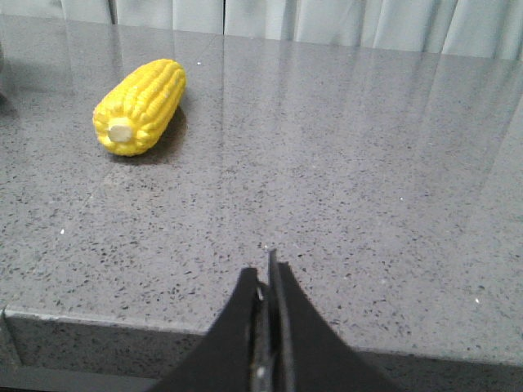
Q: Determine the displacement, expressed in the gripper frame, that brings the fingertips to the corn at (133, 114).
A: 9.2 cm to the left, 1.9 cm up, 18.4 cm forward
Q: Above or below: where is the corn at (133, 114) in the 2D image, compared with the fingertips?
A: above
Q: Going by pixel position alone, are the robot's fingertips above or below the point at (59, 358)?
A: above
